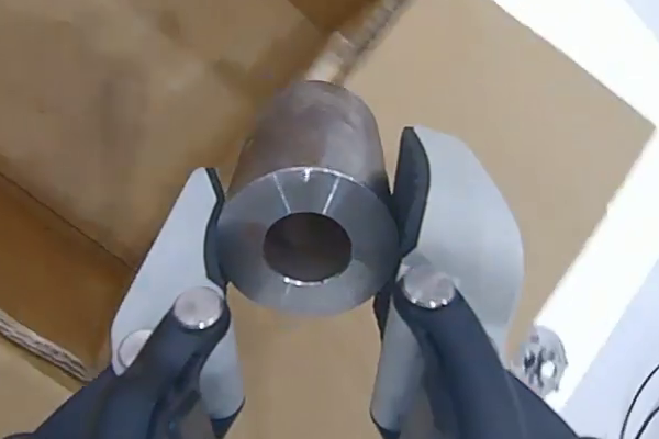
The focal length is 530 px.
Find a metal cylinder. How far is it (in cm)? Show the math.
Position in the image: (306, 232)
Endpoints: (226, 198), (389, 198)
Size in pixels = 389 - 226 = 163 px
Real size: about 3.2 cm
Depth = focal length * real size / size in pixels = 530 * 3.2 / 163 = 10.4 cm
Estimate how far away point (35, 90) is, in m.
0.330
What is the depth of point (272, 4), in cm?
37.4
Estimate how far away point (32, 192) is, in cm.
33.1
